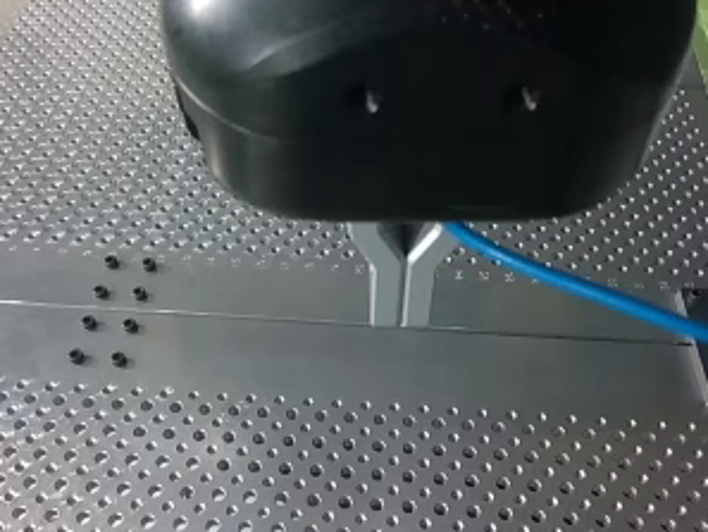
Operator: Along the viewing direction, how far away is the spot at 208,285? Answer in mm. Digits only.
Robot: 564
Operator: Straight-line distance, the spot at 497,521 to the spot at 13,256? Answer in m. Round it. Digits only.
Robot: 0.42
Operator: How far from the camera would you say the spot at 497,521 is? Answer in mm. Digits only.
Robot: 447
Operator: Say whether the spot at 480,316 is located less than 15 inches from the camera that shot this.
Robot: no
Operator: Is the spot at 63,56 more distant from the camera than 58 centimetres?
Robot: yes
